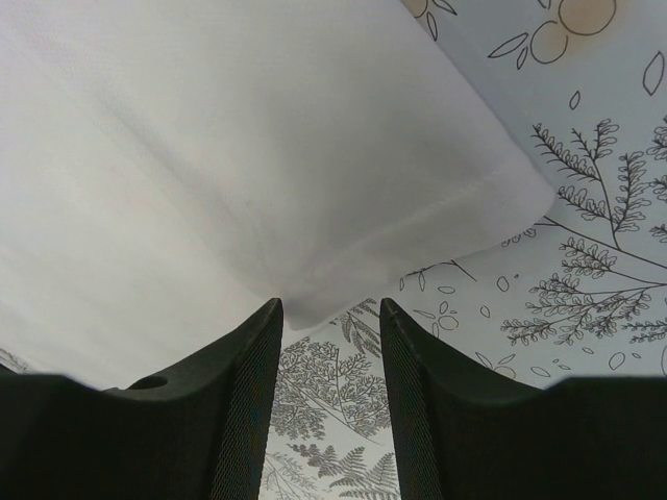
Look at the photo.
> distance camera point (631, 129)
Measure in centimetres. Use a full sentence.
The z-distance from the camera to point (631, 129) is 11.1cm.
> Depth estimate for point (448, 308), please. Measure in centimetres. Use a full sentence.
Relative to the camera, point (448, 308) sits at a depth of 16.4cm.
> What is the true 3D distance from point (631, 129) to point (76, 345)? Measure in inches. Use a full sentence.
The distance from point (631, 129) to point (76, 345) is 12.1in.
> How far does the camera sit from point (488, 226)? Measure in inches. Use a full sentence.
Point (488, 226) has a depth from the camera of 5.4in.
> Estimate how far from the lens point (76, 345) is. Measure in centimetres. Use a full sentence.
Looking through the camera, point (76, 345) is about 26.5cm away.
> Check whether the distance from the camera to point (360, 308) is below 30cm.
yep
